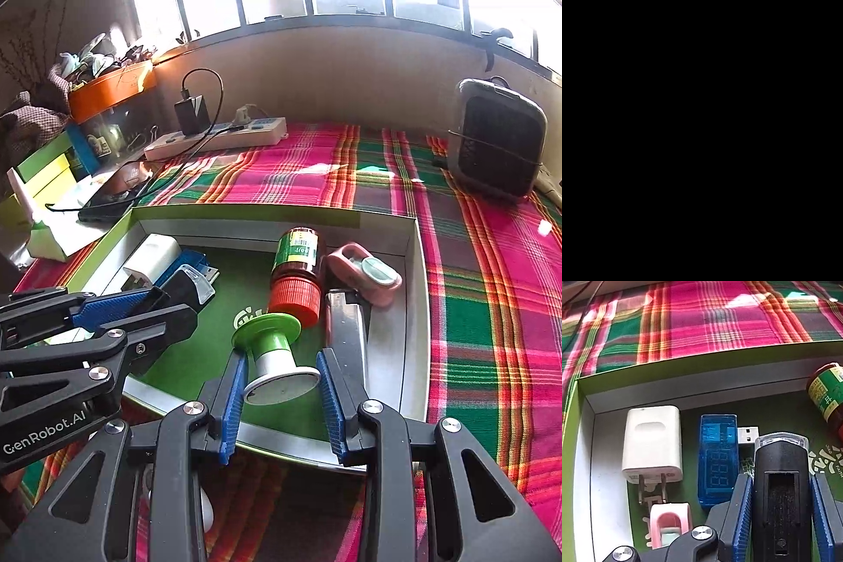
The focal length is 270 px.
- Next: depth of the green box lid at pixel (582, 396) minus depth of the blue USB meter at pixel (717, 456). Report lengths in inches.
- 0.9 inches
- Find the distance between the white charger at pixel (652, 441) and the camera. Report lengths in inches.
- 5.6 inches
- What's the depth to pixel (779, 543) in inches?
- 3.6 inches
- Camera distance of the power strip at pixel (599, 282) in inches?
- 11.8 inches
